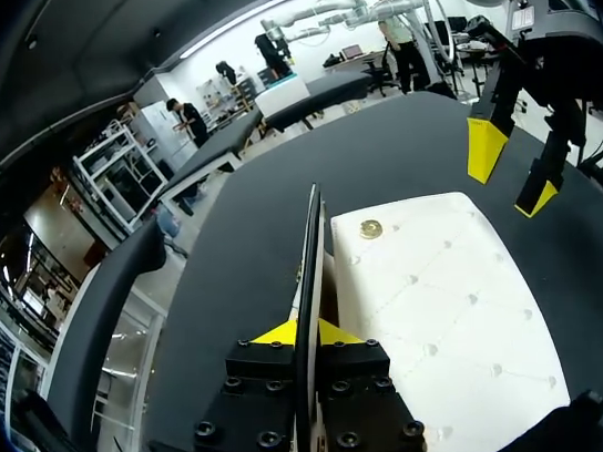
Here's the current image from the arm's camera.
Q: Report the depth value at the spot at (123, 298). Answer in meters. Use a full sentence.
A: The spot at (123, 298) lies at roughly 0.67 m from the camera.
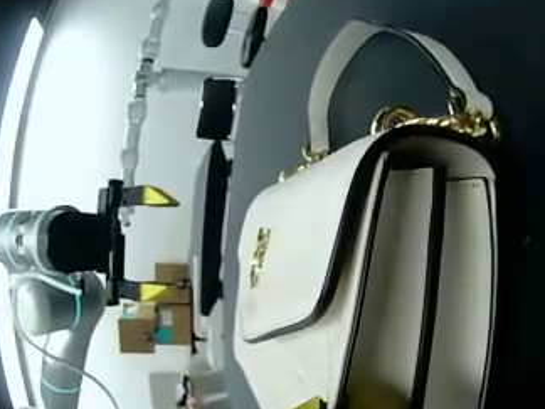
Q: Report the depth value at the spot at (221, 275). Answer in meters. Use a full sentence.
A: The spot at (221, 275) lies at roughly 1.39 m from the camera.
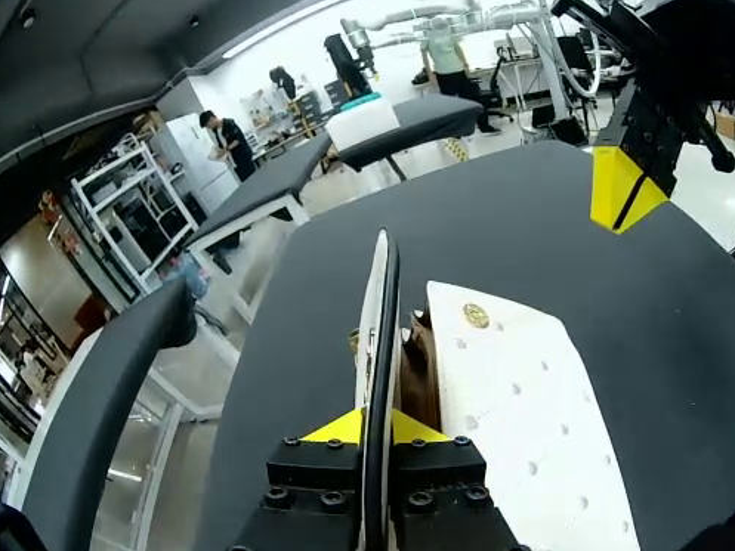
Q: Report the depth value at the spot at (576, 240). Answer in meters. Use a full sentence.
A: The spot at (576, 240) lies at roughly 0.34 m from the camera.
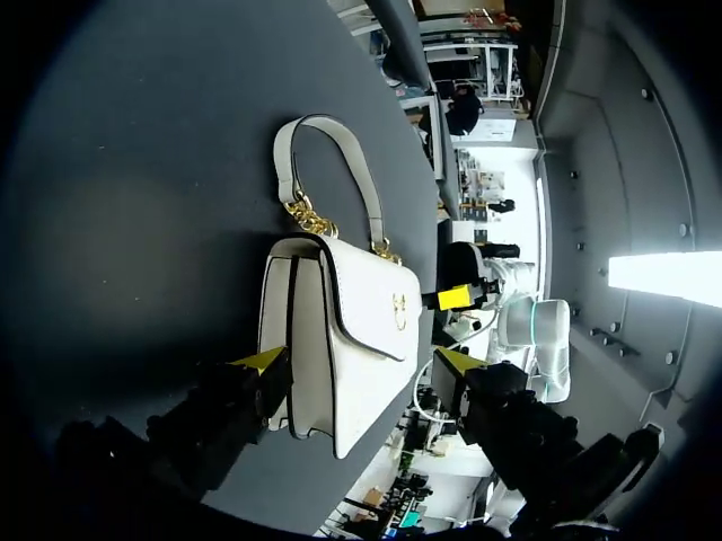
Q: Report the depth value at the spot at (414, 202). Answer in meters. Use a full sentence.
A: The spot at (414, 202) lies at roughly 0.50 m from the camera.
